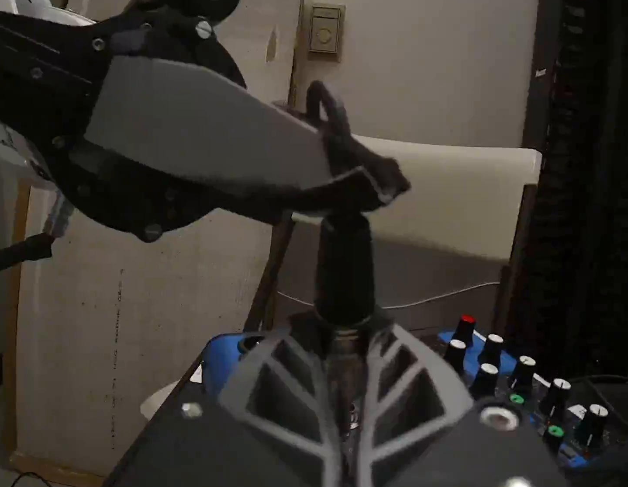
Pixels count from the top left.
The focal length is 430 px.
Seen from the camera, the spot at pixel x=550, y=269 lies further off than the spot at pixel x=419, y=211 by about 186 mm.
The spot at pixel x=295, y=79 appears at a camera distance of 1012 mm.
The depth of the spot at pixel x=600, y=178 is 898 mm.
Between the spot at pixel x=263, y=354 and the spot at pixel x=305, y=293, the greater distance from the camera belongs to the spot at pixel x=305, y=293.
The distance from the camera to the spot at pixel x=24, y=39 comes out to 111 mm.
The real-world distance between the spot at pixel x=550, y=269 and the spot at pixel x=600, y=178 is approximately 250 mm.
